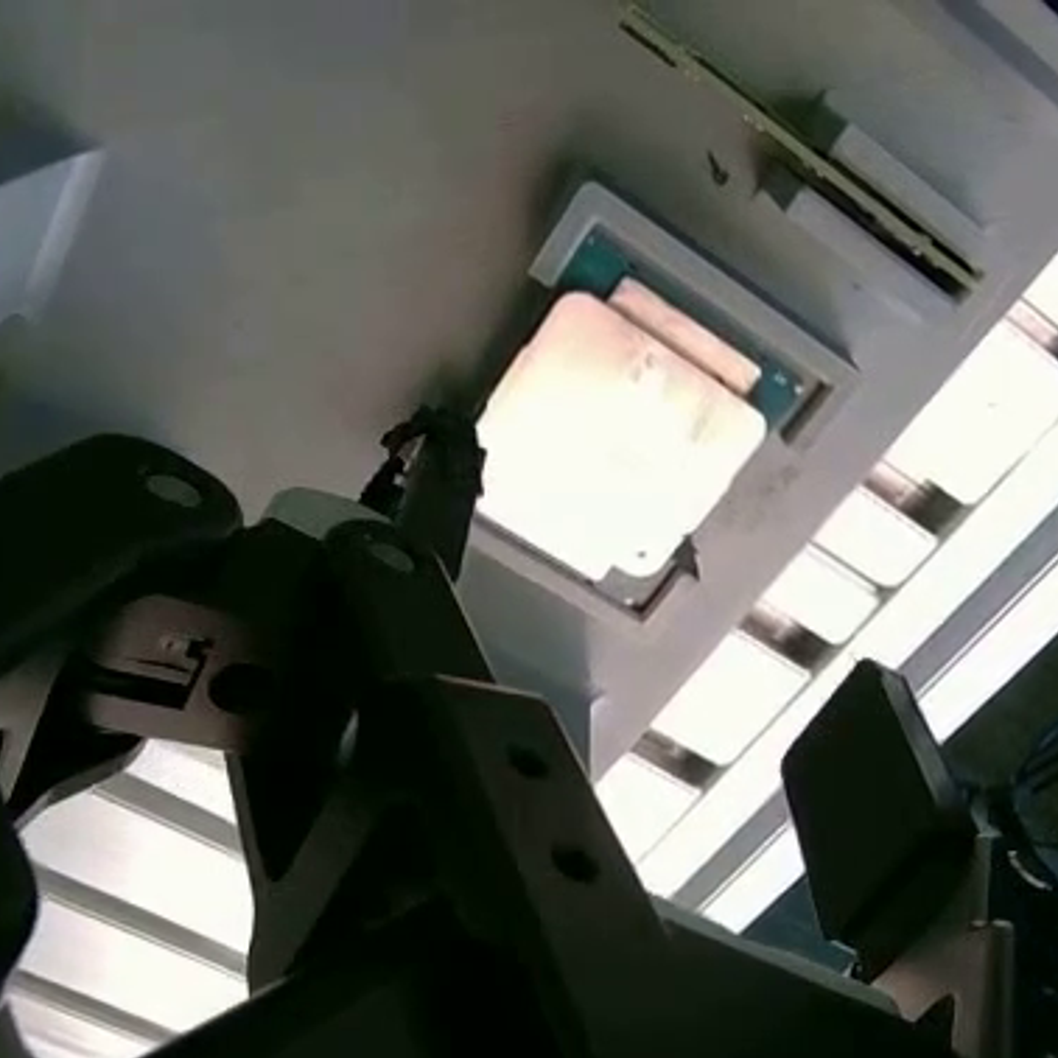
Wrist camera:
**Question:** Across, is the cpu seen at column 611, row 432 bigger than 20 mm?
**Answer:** Yes.

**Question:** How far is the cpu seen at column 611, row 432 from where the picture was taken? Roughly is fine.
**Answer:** Roughly 19 cm.

